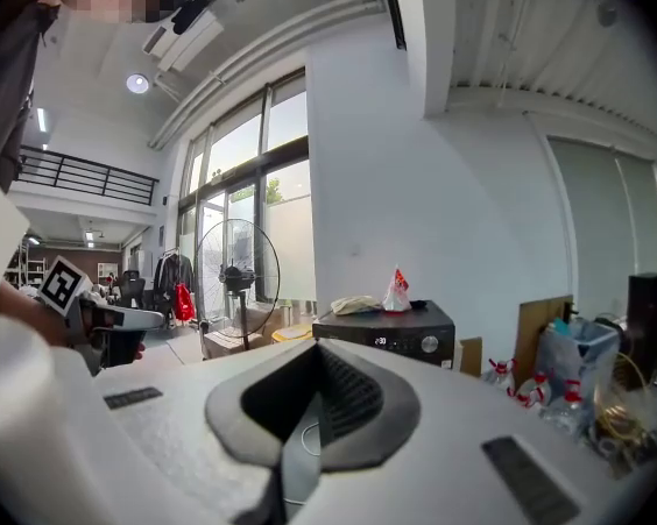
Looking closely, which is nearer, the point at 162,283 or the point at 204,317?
the point at 162,283

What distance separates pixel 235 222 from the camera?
2423 millimetres

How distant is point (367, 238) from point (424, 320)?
891 mm

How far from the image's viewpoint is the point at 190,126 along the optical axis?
105.40 inches

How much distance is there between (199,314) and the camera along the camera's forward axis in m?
2.634

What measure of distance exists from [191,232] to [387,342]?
12.254ft

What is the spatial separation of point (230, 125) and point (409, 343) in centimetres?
428.7

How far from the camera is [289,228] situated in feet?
6.861

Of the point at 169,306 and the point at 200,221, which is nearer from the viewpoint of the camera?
the point at 169,306

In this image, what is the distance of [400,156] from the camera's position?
1.320 m

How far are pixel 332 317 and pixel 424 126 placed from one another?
1.751 metres

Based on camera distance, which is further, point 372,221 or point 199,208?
point 199,208

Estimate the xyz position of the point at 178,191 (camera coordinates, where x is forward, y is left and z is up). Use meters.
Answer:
(3.038, 3.350, 1.569)

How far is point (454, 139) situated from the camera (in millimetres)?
1141

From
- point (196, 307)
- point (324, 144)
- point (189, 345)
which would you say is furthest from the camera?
point (196, 307)

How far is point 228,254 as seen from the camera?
2.473 m

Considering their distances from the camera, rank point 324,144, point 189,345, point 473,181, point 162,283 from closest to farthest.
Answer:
point 473,181
point 324,144
point 189,345
point 162,283

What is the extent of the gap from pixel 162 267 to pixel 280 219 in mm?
2201

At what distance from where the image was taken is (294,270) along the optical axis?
81.17 inches

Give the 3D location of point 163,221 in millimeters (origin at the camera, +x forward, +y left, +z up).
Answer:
(2880, 3542, 847)

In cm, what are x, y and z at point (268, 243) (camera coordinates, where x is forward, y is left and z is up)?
(220.7, 77.9, 24.0)

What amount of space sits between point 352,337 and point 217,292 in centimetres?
271.1

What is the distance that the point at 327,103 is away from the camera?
5.070 feet
